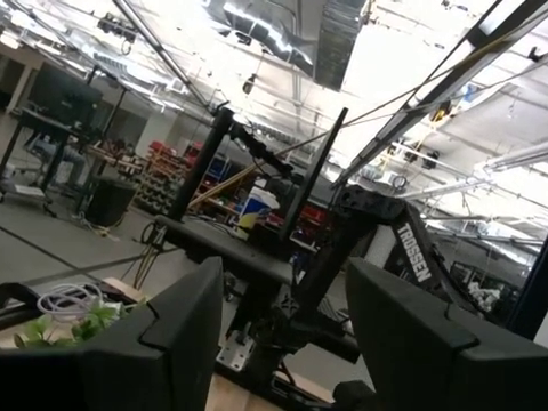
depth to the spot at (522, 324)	59.3 cm
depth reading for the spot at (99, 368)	3.6 cm
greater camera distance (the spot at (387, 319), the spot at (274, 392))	the spot at (274, 392)
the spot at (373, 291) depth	8.6 cm
